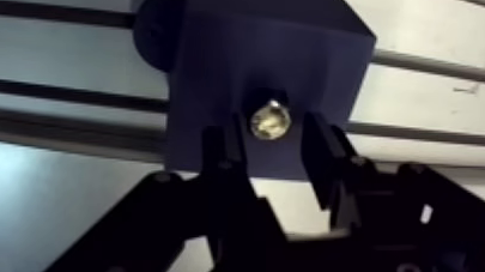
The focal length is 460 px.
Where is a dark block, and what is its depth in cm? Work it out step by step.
Location: (273, 35)
Endpoints: (173, 65), (361, 81)
Size in the image = √((361 − 173)² + (81 − 65)²) = 189 px
True size ≈ 7.5 cm
Distance from the camera = focal length × true size / size in the image = 460 × 7.5 / 189 = 18.3 cm
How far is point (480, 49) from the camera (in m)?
0.25
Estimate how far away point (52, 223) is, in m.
0.30
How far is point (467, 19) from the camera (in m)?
0.24
